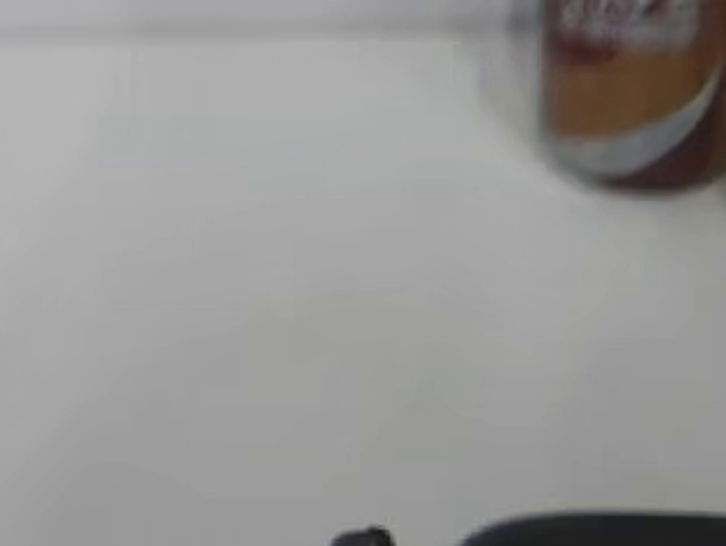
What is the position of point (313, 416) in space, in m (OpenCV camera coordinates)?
(-0.010, 0.030, 0.235)

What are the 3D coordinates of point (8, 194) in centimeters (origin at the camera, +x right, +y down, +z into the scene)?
(-9.5, -2.1, 31.3)

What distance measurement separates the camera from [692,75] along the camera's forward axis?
27.3cm

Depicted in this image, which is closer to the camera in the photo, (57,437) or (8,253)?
(57,437)

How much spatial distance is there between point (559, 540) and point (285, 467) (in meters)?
0.147

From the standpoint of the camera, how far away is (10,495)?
0.729 feet

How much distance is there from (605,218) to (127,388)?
4.95 inches

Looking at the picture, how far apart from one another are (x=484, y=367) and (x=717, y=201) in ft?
0.290

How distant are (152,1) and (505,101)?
0.126 metres

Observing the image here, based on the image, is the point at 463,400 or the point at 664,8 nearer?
the point at 463,400

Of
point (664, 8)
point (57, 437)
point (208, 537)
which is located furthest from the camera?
point (664, 8)

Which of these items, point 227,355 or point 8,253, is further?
point 8,253

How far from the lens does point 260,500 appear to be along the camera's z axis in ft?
0.712

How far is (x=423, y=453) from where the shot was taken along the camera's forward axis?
225 mm

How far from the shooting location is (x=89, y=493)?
0.221 meters

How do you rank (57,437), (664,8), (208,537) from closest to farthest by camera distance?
1. (208,537)
2. (57,437)
3. (664,8)

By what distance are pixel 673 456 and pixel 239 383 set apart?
9.1cm

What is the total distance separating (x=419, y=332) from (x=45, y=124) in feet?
0.492

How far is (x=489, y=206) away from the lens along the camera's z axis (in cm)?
29.6

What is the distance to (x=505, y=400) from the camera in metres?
0.236

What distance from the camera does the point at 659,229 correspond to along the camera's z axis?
28.3 cm

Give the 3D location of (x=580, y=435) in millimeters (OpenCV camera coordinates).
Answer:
(43, 32, 227)

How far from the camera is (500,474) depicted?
219mm
